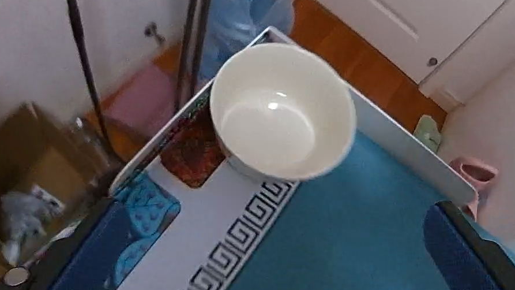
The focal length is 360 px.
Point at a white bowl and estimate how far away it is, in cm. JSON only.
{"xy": [284, 112], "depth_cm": 26.5}
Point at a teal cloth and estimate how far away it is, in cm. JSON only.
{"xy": [335, 251], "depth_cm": 24.5}
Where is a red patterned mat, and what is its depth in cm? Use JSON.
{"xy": [191, 152], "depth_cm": 24.6}
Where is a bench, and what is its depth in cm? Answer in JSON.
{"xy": [410, 147], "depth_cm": 27.8}
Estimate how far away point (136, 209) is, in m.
0.220
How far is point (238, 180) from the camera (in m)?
0.252
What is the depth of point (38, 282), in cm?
6.3
